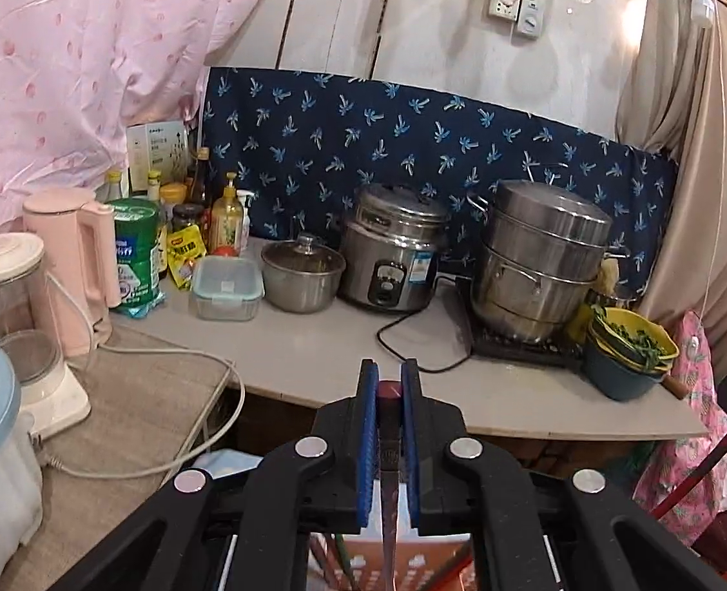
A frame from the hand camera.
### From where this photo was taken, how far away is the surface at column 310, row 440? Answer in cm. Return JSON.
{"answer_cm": 8.4}

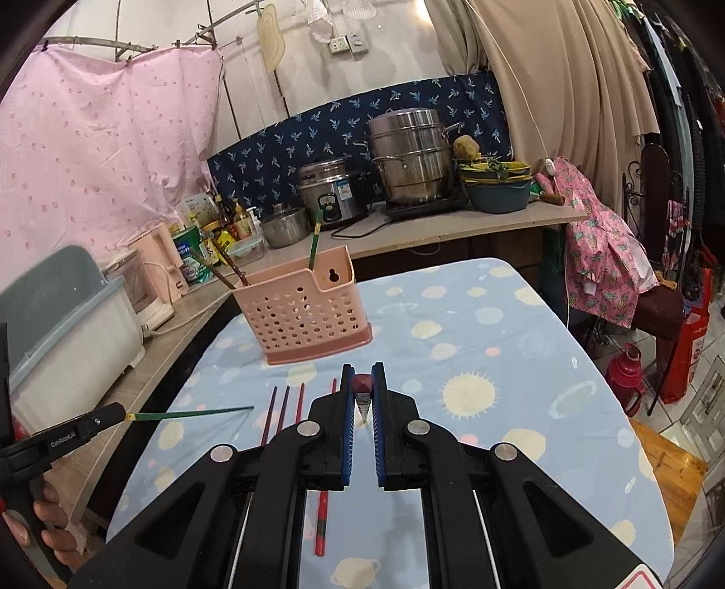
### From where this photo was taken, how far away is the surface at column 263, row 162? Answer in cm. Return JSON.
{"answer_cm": 116.4}

